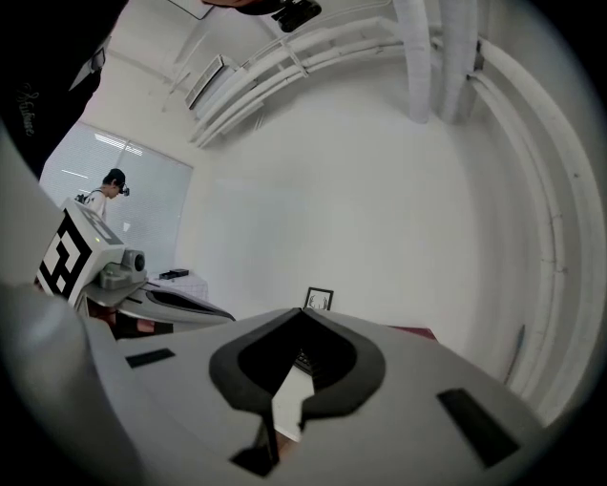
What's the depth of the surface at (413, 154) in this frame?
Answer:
610 mm
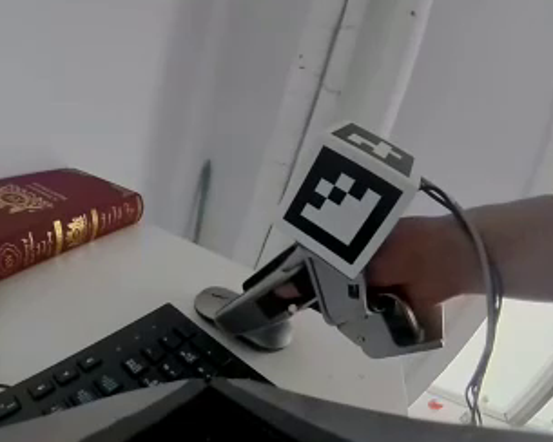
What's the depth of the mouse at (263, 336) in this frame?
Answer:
239 mm
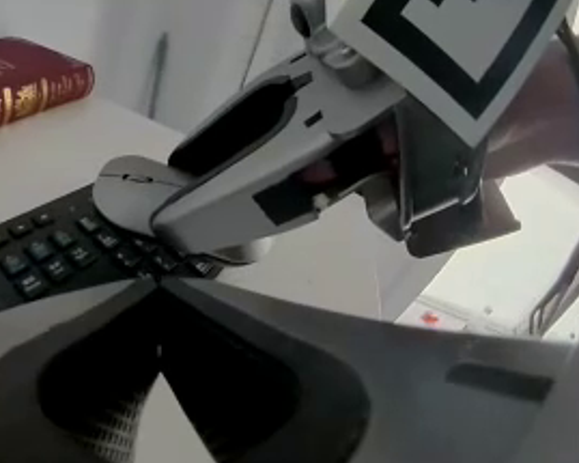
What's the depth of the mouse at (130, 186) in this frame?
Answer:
159 mm
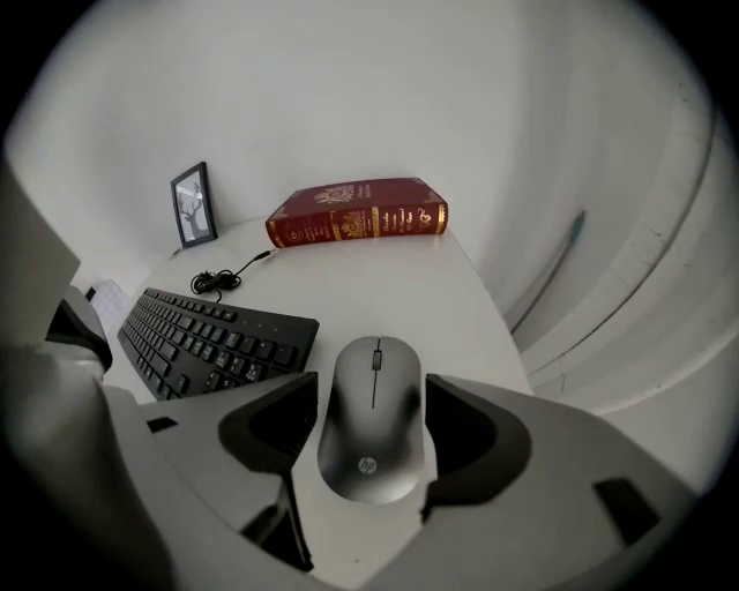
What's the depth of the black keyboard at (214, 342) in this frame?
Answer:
124 mm
